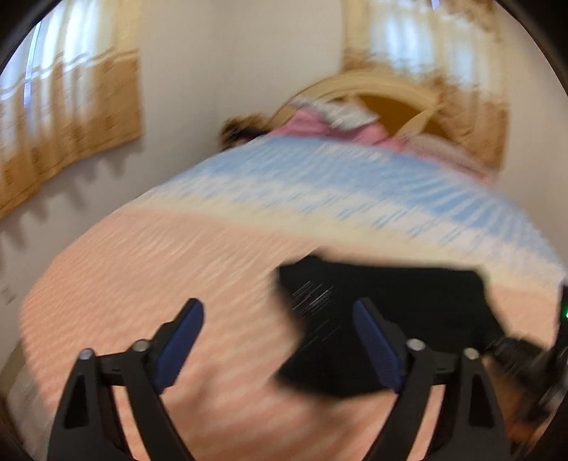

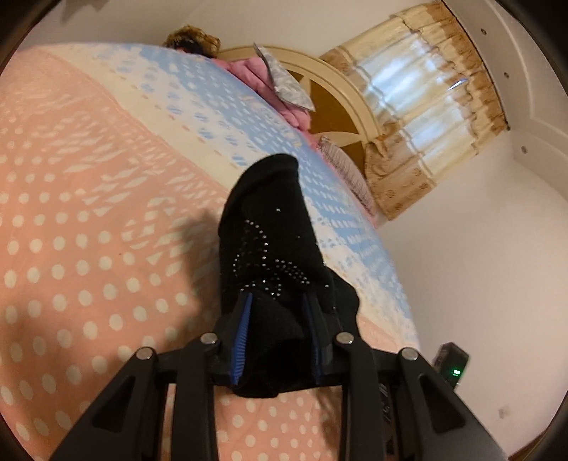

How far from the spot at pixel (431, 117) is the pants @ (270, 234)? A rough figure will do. 205 centimetres
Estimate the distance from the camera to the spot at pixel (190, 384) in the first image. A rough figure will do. 16 centimetres
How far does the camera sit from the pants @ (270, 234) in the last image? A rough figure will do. 14 centimetres
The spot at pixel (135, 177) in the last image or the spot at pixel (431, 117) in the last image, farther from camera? The spot at pixel (431, 117) in the last image
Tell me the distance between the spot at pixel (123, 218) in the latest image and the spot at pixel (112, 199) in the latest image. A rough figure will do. 2 centimetres
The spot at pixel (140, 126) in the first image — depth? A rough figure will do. 102 centimetres
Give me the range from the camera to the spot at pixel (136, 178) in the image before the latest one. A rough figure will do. 116 centimetres
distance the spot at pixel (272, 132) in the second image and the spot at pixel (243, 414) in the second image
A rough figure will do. 73 centimetres
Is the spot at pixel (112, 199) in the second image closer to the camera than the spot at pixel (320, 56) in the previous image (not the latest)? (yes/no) Yes
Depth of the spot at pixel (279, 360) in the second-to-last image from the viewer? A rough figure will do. 18 centimetres
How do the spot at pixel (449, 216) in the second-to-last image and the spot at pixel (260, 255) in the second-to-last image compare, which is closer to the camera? The spot at pixel (260, 255) in the second-to-last image
